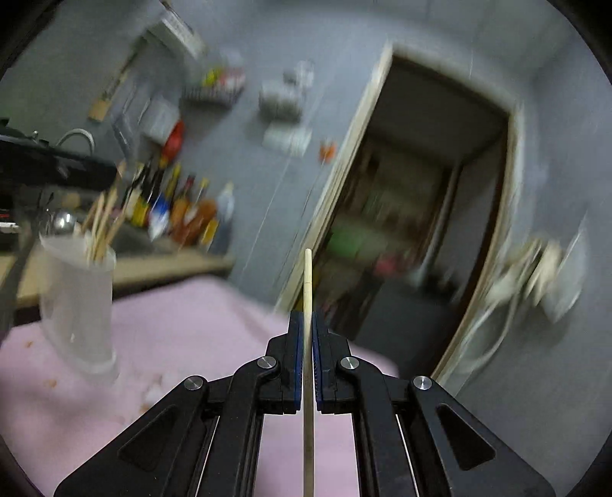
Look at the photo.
- point (442,148) camera depth (centimeters): 181
- point (458,228) depth estimate (centimeters): 144
- sensor-to-point (385,220) distance (centimeters): 202
- distance from camera to point (428,326) (centimeters): 111
- point (385,220) → point (420,320) length (centimeters): 113
- camera-to-point (158,308) distance (centimeters): 33
- point (420,320) range from camera (centimeters): 111
